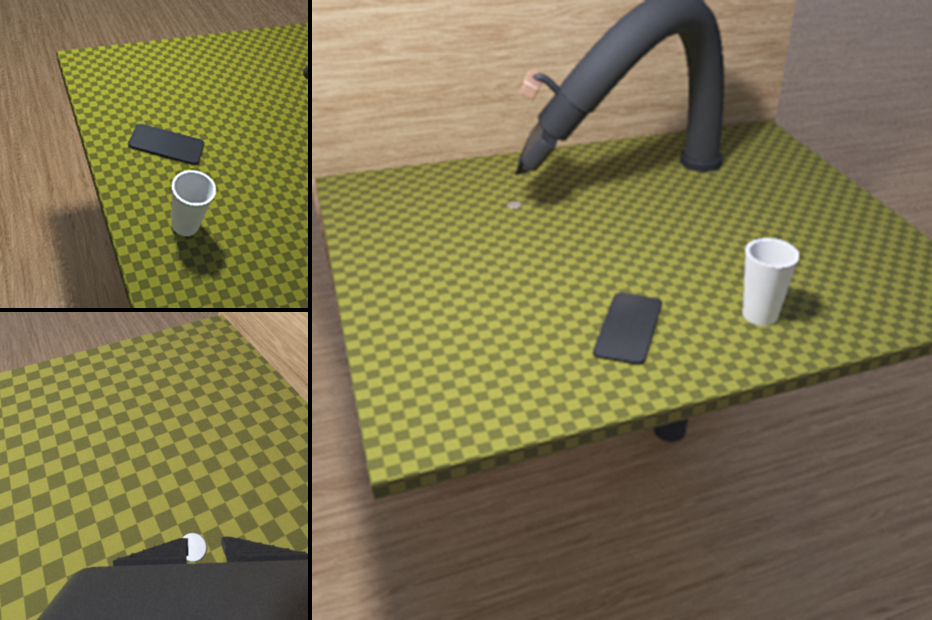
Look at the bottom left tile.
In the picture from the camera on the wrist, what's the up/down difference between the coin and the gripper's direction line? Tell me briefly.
Looks like 3.6cm down.

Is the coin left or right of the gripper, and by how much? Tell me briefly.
For the coin: 0.3cm to the left.

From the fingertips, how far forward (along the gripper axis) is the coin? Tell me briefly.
5.8cm from the fingertips.

